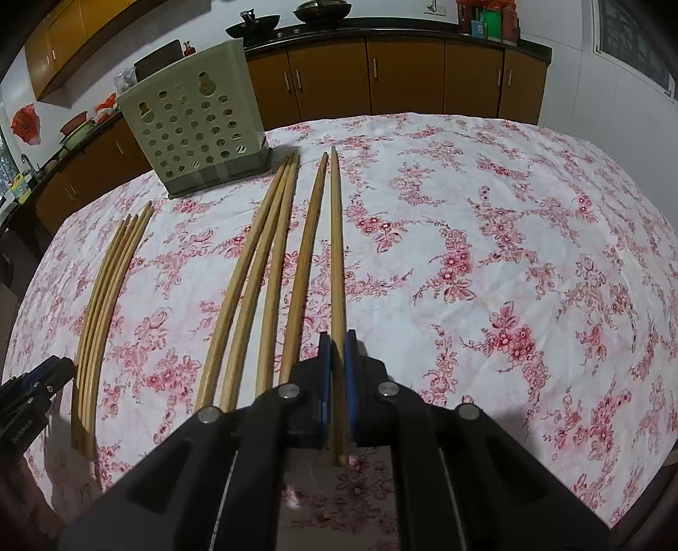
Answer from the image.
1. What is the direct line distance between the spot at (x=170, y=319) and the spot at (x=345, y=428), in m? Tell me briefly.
0.135 m
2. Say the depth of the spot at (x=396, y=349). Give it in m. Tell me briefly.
Maybe 0.127 m.
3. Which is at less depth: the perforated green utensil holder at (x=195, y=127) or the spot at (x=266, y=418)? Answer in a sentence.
The spot at (x=266, y=418) is closer.
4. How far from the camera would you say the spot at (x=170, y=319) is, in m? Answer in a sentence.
It's 0.153 m away.
